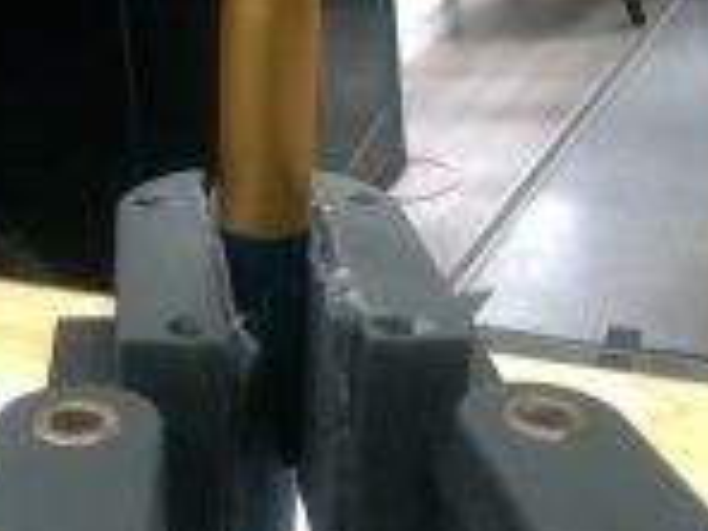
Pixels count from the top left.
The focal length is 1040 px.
In terms of distance from the camera, does the upright pen at (265, 35) exceed point (586, 117)? (yes/no)
Answer:
no
Okay, point (423, 212) versus point (289, 121): which one's closer to the camera?
Answer:
Point (289, 121) is in front.
How far away does point (69, 188) sit from the point where this was shot?
Answer:
Roughly 1.41 m.
point (504, 279) further from lens than point (571, 413)
(yes/no)
Answer:
yes
Can you estimate how far the upright pen at (265, 35) is from point (571, 413)?
Answer:
It's about 0.04 m.
